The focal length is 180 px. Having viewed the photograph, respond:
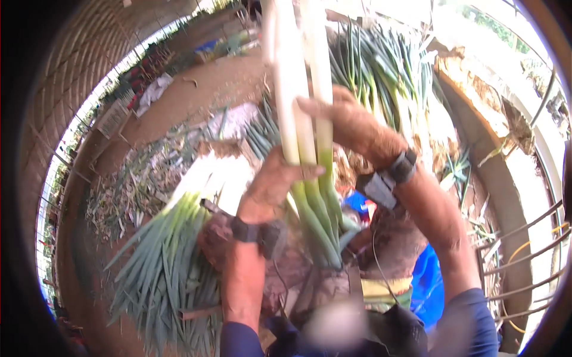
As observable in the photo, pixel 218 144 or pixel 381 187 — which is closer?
pixel 381 187

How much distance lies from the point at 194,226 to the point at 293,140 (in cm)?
49.6

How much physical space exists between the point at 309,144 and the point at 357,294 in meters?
0.369

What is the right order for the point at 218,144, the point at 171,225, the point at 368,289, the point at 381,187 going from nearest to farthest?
the point at 381,187
the point at 368,289
the point at 171,225
the point at 218,144

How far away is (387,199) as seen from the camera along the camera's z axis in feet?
0.806

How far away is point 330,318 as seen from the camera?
1.098 ft

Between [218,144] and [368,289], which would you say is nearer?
[368,289]

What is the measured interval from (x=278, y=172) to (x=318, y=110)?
105 millimetres

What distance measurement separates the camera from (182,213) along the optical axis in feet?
1.804

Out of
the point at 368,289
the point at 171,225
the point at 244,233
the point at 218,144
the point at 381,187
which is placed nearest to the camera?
the point at 381,187

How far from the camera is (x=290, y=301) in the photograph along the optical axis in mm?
406

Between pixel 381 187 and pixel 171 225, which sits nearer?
pixel 381 187

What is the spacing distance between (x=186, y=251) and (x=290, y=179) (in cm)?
45.0

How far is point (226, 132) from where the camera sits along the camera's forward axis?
52.27 inches

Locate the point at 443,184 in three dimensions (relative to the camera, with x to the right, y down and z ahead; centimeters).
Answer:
(86.1, 1.5, 84.1)

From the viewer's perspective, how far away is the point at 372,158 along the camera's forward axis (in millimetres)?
244

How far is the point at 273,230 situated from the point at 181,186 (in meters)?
0.621

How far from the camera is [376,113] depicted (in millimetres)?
810

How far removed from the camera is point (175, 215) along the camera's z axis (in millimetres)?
531

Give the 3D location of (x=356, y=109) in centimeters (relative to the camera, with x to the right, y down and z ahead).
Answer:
(7.2, -9.0, 20.8)

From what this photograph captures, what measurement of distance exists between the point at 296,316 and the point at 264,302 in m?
0.090

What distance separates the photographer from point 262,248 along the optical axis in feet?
0.960

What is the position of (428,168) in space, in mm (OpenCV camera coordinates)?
(651, -67, 751)
